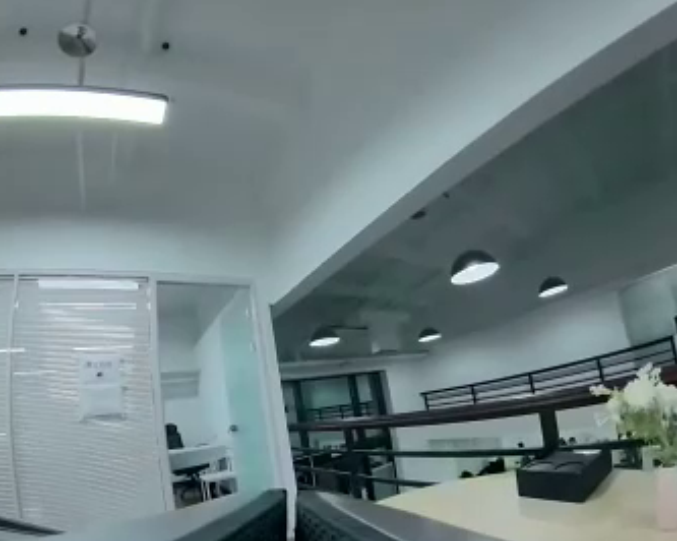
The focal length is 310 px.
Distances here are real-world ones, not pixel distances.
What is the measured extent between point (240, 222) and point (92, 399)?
2054mm

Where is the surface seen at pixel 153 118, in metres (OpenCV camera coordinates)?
(-1.003, -0.915, 1.547)

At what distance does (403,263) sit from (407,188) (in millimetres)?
3694

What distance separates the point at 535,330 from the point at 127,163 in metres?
6.933

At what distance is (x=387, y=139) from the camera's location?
1871mm

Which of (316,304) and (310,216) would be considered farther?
(316,304)

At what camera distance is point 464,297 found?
263.10 inches

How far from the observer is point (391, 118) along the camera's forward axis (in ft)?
6.064

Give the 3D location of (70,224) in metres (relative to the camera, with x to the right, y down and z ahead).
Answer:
(-2.139, -0.497, 2.001)

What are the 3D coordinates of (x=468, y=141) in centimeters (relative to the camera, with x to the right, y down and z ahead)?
(61.6, -62.5, 144.4)

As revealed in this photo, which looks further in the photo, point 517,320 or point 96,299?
point 517,320

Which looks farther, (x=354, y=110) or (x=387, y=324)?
(x=387, y=324)

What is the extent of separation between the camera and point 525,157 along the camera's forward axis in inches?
137.82

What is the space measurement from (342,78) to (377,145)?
0.771 meters

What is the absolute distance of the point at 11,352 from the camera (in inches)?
53.16

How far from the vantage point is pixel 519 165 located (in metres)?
3.602

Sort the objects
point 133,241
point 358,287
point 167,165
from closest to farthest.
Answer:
point 133,241 < point 167,165 < point 358,287

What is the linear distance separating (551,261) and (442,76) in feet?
17.233

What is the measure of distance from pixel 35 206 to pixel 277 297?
227.1 centimetres

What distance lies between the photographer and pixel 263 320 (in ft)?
8.622

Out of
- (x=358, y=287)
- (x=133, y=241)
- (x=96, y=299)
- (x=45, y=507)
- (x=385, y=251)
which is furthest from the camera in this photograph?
(x=358, y=287)

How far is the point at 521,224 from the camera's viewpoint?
4839mm

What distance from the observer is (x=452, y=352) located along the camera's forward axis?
6.758m
